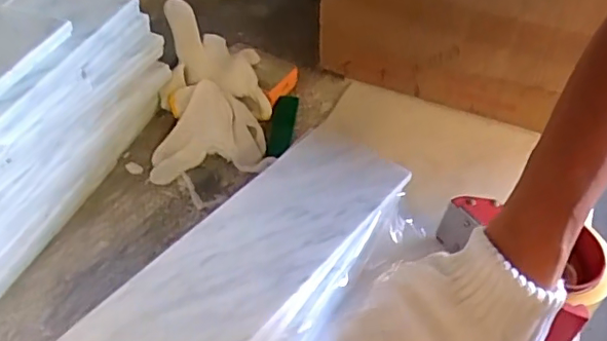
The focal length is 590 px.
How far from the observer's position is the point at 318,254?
1.508ft

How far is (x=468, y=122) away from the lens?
0.678m

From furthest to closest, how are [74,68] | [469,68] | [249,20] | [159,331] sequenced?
[249,20] > [469,68] > [74,68] > [159,331]

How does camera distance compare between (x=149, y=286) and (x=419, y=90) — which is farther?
(x=419, y=90)

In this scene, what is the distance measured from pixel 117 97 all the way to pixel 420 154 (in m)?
0.321

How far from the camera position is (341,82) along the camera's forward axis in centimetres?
73.1

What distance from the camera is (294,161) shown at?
51.9 cm

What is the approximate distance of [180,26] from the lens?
2.116 ft

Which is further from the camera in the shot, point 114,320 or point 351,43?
point 351,43

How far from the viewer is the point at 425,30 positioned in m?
0.611

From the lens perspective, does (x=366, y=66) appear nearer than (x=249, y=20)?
Yes

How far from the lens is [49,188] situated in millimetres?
538

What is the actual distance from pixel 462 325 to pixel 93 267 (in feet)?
1.175

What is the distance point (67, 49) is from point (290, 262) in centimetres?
28.3

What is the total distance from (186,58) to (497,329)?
458mm

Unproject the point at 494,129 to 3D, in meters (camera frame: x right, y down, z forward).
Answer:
(0.221, -0.047, 0.668)

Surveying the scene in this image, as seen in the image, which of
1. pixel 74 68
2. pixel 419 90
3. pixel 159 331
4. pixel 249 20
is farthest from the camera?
pixel 249 20

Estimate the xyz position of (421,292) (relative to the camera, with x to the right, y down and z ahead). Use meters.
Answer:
(0.073, 0.075, 0.362)

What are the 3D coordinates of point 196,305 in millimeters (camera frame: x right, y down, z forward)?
(-76, 97, 430)

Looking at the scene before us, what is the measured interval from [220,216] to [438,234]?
21.1 cm

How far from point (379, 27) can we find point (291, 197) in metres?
0.247

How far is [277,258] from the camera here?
46.1 cm

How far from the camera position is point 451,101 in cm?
68.1
